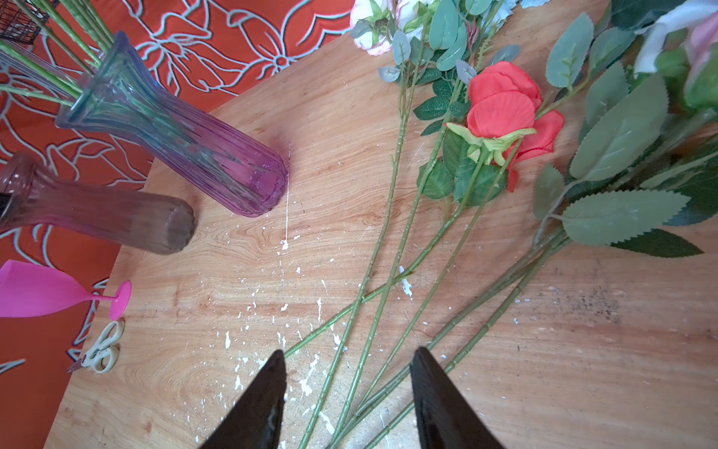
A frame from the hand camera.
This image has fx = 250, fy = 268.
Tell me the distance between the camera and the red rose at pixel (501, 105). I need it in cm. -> approximately 20.9 cm
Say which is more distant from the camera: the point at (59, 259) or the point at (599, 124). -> the point at (59, 259)
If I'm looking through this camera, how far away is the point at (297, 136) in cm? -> approximately 41.5 cm
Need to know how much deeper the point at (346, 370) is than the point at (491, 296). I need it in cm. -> approximately 4.4 cm
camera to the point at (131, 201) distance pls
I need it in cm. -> approximately 41.6 cm
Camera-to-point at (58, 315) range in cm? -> approximately 56.0 cm
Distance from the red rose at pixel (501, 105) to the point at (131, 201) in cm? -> approximately 53.6 cm
